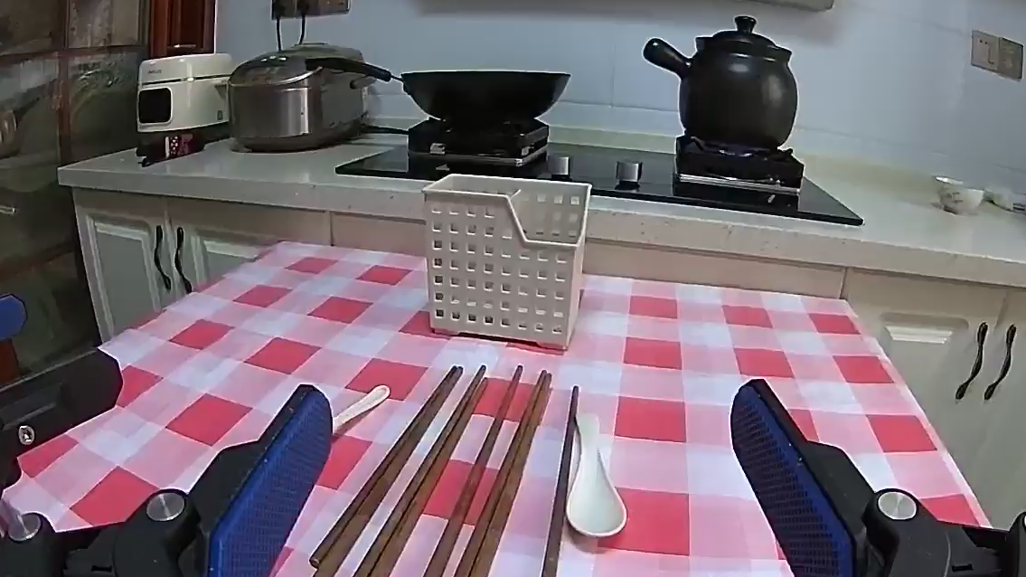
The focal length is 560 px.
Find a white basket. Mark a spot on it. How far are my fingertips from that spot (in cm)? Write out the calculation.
Where the fingertips would meet: at (537, 398), depth ≈ 12.9 cm
White basket: at (501, 240), depth ≈ 50.8 cm
Ahead = object depth − fingertip depth = 50.8 − 12.9 = 37.9 cm
Right of the fingertips ≈ -3.0 cm
Down from the fingertips ≈ -4.0 cm
Distance = √(ahead² + right² + down²) = √(37.9² + (-3.0)² + (-4.0)²) = 38.2 cm
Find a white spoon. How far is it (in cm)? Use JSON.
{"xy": [597, 509], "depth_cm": 31.2}
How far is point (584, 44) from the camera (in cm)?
120.7
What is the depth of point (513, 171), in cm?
87.9
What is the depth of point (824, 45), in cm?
108.6
